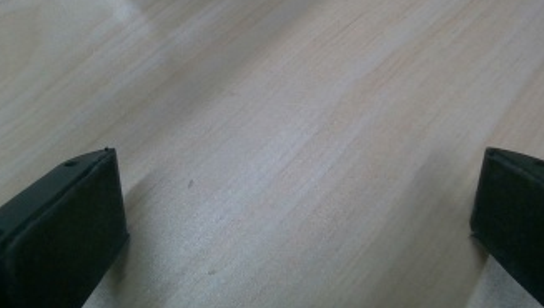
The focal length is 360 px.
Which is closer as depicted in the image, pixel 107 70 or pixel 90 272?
pixel 90 272

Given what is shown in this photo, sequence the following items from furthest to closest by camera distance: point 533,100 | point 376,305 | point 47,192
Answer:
point 533,100 → point 376,305 → point 47,192

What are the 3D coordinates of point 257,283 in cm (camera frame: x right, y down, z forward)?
(-0.5, 4.3, 12.2)

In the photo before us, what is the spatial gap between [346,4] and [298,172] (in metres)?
0.091

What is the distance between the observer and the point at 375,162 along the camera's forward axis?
0.460 feet

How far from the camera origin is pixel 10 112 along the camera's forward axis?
0.146 meters

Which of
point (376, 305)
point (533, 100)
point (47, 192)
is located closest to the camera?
point (47, 192)

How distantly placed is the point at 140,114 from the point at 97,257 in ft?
0.256

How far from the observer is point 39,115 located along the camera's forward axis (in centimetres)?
14.6

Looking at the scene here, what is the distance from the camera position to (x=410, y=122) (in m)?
0.148

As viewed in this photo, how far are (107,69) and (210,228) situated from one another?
3.41 inches

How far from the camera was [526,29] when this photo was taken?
6.70 inches

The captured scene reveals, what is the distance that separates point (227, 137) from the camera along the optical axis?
0.143m

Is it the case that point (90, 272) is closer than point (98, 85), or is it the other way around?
point (90, 272)

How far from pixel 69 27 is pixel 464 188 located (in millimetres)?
186

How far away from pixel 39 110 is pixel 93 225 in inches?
3.74

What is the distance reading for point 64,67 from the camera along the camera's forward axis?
15.6 centimetres

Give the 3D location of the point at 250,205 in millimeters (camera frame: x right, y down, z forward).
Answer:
(-8, 19, 132)

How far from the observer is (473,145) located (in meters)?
0.144

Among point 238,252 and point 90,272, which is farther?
point 238,252

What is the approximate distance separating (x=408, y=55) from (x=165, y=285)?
0.448 ft

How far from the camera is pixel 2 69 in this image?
15.5cm

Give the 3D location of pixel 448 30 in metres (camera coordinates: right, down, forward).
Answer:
(0.082, -0.058, 0.168)
